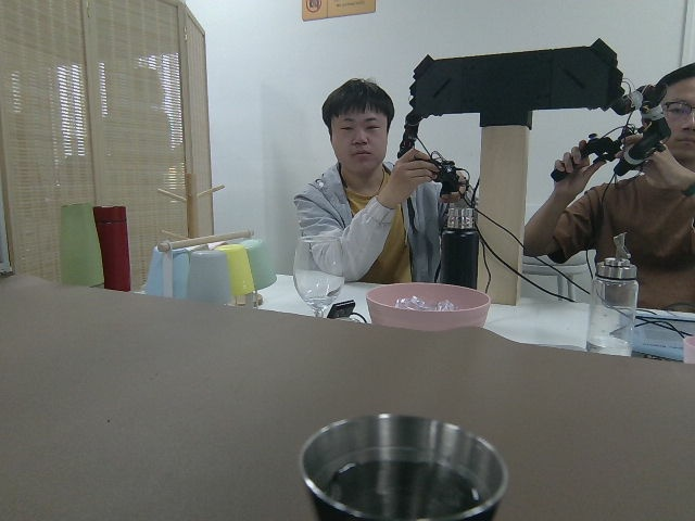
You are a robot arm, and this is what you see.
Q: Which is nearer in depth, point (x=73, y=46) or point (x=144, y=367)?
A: Point (x=144, y=367).
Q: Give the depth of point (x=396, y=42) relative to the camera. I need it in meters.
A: 2.40 m.
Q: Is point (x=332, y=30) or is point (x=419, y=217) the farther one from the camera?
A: Point (x=332, y=30).
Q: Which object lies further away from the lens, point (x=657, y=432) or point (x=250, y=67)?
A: Point (x=250, y=67).
